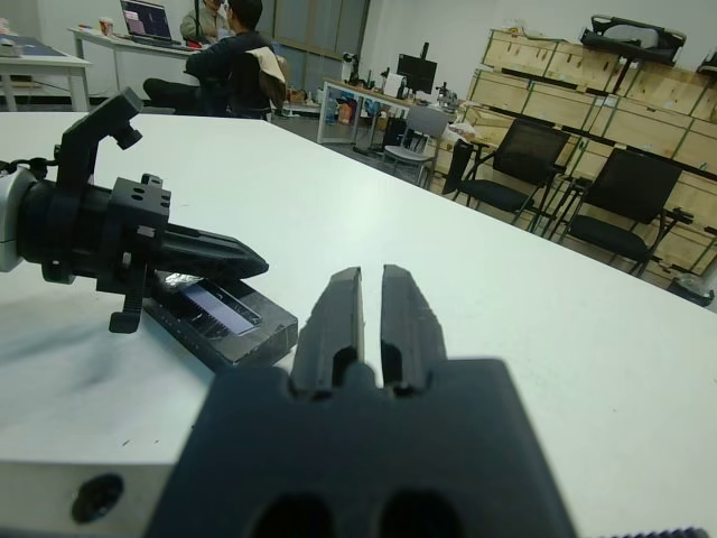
Q1. the spot at (250, 325) further from lens than the spot at (39, 65)
A1. No

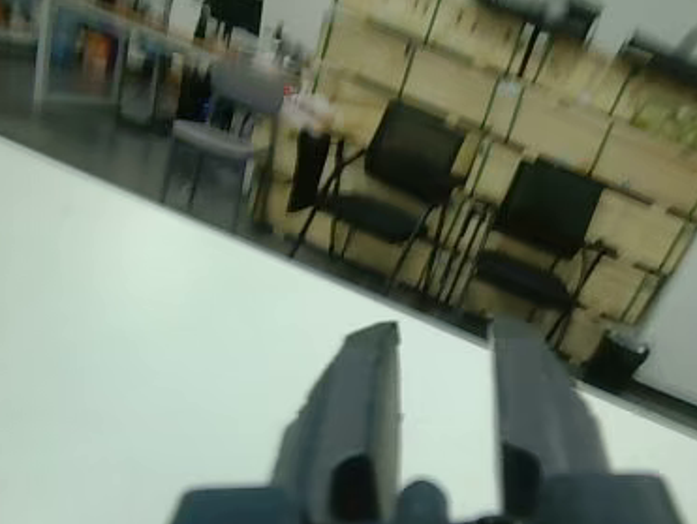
Q2. the spot at (647, 153) further from lens than the spot at (489, 188)
A2. No

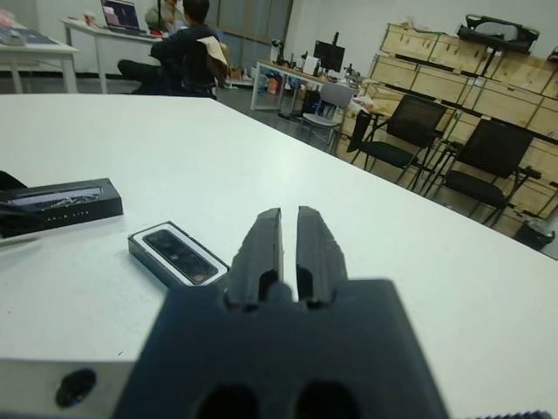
Q3. the spot at (192, 123) further from lens than the spot at (420, 218)
A3. Yes

